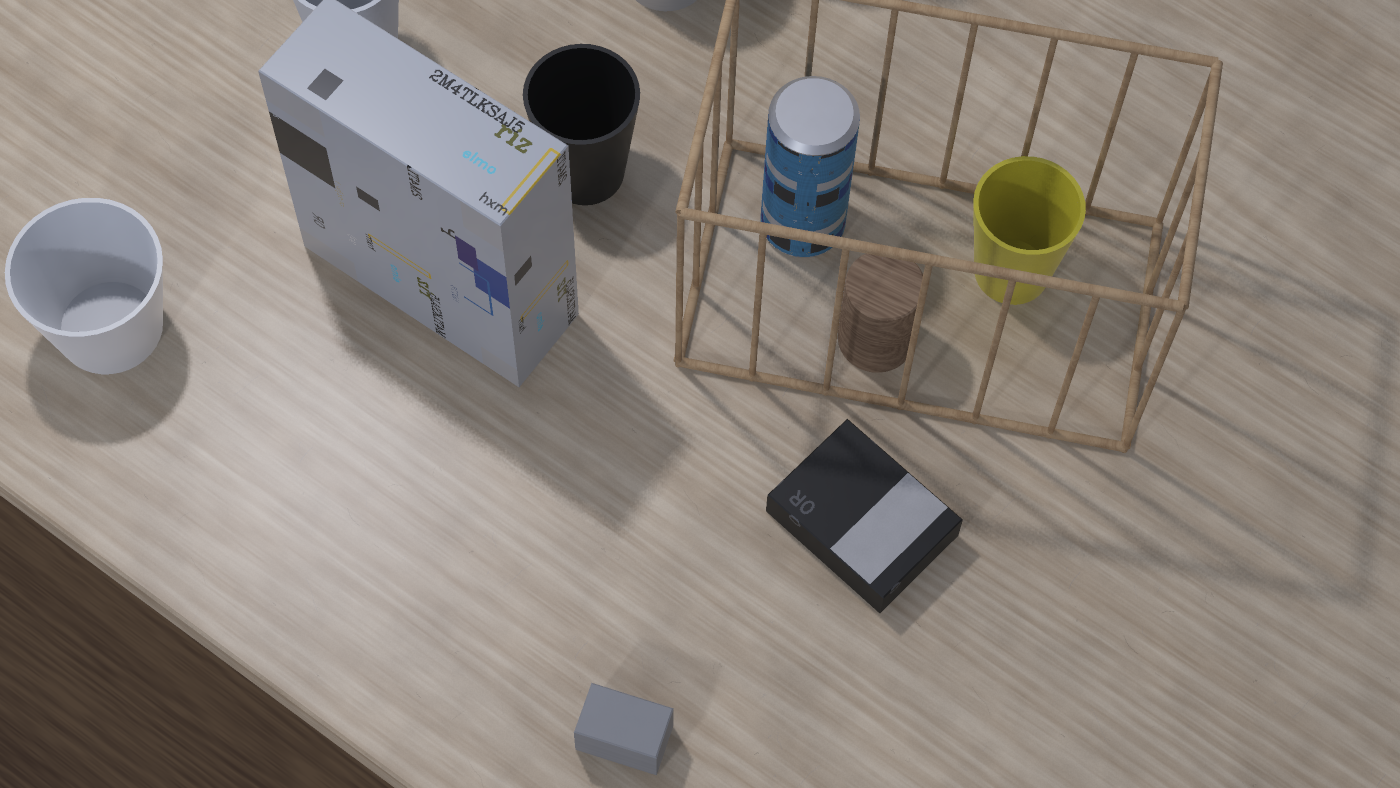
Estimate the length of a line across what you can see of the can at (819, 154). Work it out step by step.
Physical span ≈ 5.1 cm
Opposite edges: (766, 147), (853, 160)
Span in the image = √((853 - 766)² + (160 - 147)²) = 88 px
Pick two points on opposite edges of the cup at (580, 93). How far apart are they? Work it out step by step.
Physical span ≈ 9.0 cm
Opposite edges: (557, 48), (623, 177)
Span in the image = √((623 - 557)² + (177 - 48)²) = 145 px
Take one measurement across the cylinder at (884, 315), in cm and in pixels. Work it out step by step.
Physical span ≈ 4.3 cm
Opposite edges: (842, 307), (913, 321)
Span in the image = √((913 - 842)² + (321 - 307)²) = 72 px
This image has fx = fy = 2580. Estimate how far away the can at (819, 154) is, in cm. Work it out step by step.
Depth = focal length × physical span / span in the image = 2580 × 5.1 / 88 = 149.5 cm
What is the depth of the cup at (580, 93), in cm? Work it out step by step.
Depth = focal length × physical span / span in the image = 2580 × 9.0 / 145 = 160.1 cm
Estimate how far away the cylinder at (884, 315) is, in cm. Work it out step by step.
Depth = focal length × physical span / span in the image = 2580 × 4.3 / 72 = 154.1 cm
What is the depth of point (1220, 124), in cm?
164.2
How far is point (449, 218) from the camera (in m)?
1.408
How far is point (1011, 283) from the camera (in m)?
1.384
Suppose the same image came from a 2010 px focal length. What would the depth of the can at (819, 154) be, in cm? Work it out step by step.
Depth = focal length × physical span / span in the image = 2010 × 5.1 / 88 = 116.5 cm
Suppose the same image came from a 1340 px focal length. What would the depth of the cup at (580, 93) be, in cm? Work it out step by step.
Depth = focal length × physical span / span in the image = 1340 × 9.0 / 145 = 83.2 cm
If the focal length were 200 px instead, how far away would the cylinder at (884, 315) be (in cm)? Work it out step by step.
Depth = focal length × physical span / span in the image = 200 × 4.3 / 72 = 11.9 cm
